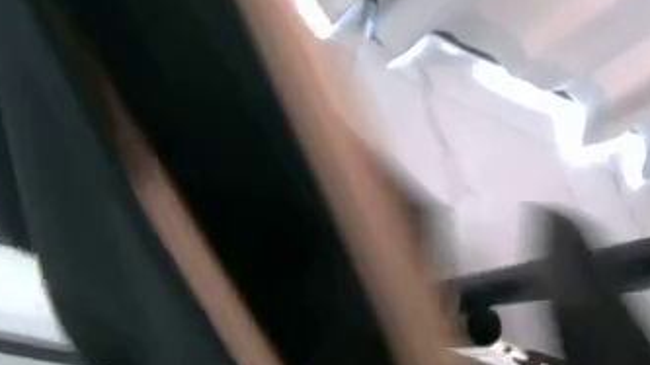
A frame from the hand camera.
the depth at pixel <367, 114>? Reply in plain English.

Approximately 1.22 m.

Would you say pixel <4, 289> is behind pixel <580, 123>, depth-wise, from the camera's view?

no

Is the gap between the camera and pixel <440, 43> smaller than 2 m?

yes

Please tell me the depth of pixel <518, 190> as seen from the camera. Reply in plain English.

Close to 1.26 m.

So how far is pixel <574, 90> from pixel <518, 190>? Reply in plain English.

About 0.24 m, straight-line.

